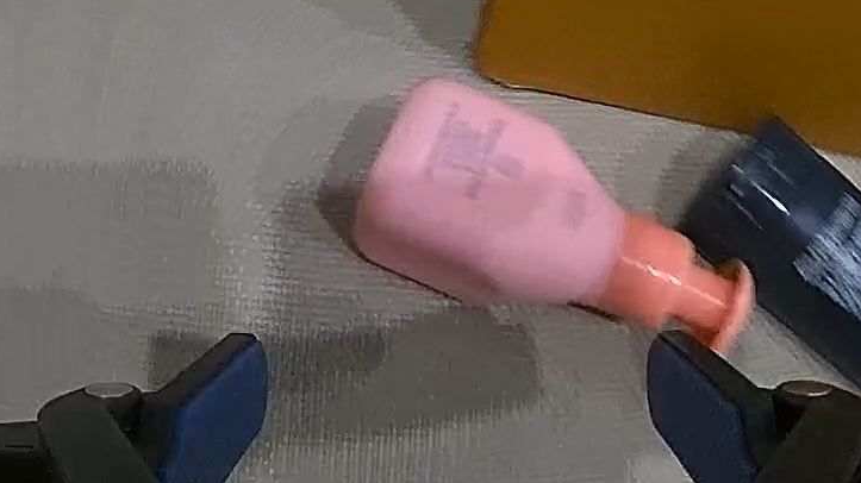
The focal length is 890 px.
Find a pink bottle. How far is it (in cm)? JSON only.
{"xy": [482, 205], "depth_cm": 18.9}
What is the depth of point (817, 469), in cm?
8.0
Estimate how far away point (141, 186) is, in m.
0.232
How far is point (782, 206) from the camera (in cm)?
20.9
